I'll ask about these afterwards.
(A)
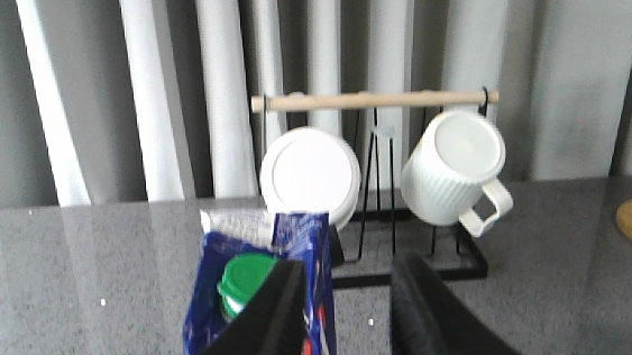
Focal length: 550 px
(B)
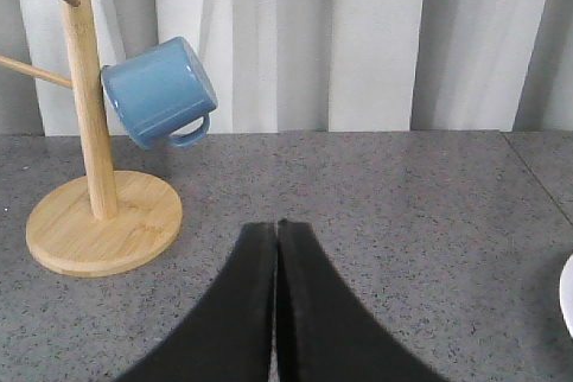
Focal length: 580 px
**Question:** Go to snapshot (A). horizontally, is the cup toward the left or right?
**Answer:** right

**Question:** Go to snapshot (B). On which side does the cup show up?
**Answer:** left

